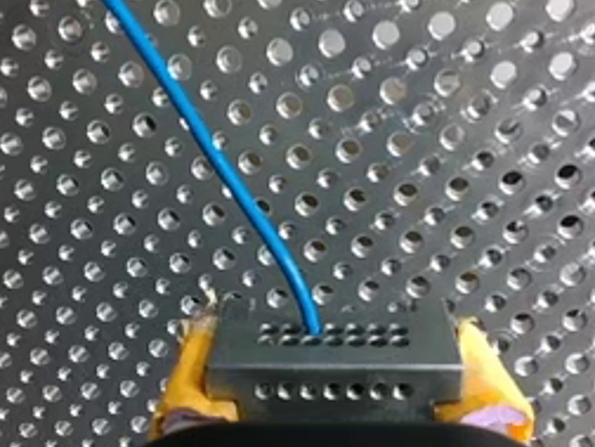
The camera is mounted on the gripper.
Prompt: ok so point 173,254 and the black connector @ 338,379, which one is further away from the camera in this shot
Response: Point 173,254

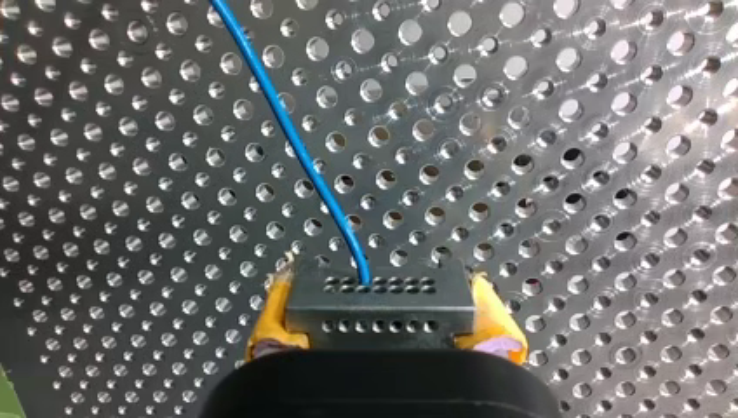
Prompt: ok so the connector @ 380,305 and point 415,51, which one is further away from the camera in this shot
Response: Point 415,51

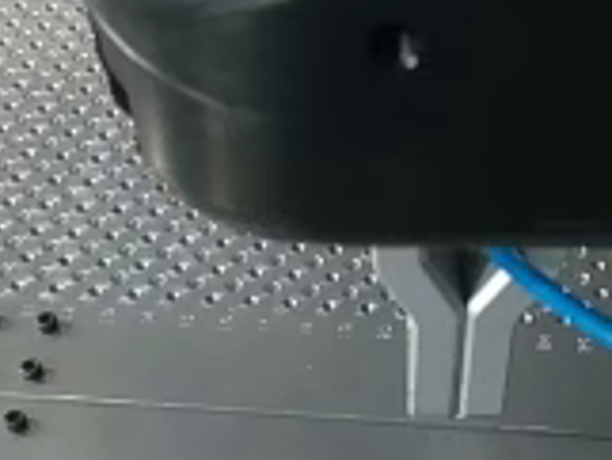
Prompt: ok so point 43,222 and point 165,454, which one is further away from the camera in this shot
Response: Point 43,222

